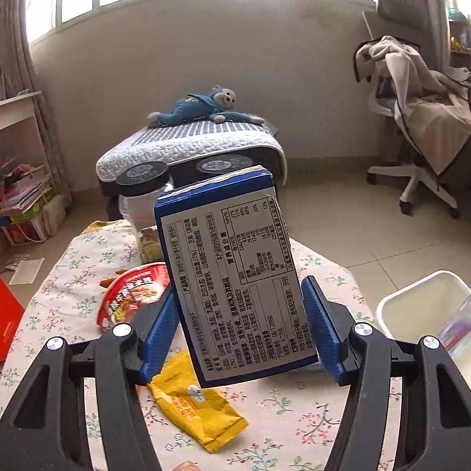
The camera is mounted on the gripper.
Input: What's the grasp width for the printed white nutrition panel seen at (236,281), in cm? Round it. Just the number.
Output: 5
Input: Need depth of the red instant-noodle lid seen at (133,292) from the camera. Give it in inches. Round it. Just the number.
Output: 11
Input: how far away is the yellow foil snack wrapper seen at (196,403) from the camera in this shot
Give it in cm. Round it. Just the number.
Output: 21
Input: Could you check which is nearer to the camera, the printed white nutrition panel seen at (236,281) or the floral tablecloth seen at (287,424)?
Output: printed white nutrition panel
